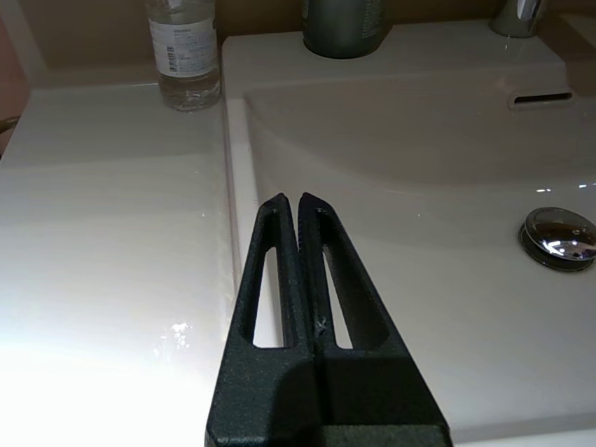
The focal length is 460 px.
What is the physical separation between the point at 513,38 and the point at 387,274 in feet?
0.923

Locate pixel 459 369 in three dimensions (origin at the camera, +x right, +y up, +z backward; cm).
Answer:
(12.2, -11.2, -35.5)

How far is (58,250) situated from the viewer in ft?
1.087

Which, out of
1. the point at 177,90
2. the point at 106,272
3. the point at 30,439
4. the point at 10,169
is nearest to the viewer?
the point at 30,439

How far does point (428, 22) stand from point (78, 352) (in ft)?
1.561

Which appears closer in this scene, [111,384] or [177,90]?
[111,384]

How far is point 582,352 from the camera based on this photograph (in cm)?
37.4

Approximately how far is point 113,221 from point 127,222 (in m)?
0.013

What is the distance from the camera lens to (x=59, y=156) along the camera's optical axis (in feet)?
1.343

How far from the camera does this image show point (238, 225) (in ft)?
0.933

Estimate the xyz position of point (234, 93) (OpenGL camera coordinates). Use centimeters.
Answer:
(-5.7, 11.5, -39.7)

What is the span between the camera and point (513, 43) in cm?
47.3

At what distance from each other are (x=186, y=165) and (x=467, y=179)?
0.943ft

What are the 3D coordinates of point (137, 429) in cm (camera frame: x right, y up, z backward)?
(-9.2, -11.7, -24.7)

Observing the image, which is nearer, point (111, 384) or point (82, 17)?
point (111, 384)

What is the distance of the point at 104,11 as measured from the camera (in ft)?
1.441

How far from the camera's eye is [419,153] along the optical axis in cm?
46.8

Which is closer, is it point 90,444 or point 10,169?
point 90,444

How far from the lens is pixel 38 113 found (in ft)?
1.496

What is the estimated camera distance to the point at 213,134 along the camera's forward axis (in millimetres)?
445

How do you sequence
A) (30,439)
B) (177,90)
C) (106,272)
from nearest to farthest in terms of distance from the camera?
(30,439) < (106,272) < (177,90)

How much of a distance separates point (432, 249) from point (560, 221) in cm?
12.8

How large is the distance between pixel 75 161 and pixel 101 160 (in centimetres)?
2.4
